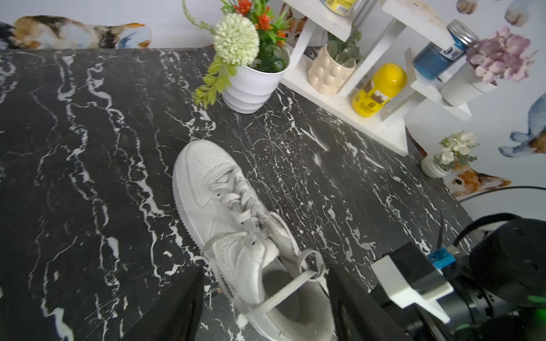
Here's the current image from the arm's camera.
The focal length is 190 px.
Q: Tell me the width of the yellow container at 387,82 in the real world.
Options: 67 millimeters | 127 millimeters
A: 67 millimeters
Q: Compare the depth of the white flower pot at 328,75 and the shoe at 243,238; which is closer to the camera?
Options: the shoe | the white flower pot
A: the shoe
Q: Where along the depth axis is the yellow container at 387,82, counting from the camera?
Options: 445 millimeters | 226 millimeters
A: 445 millimeters
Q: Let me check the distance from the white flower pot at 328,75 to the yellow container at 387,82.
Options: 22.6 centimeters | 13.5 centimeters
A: 13.5 centimeters
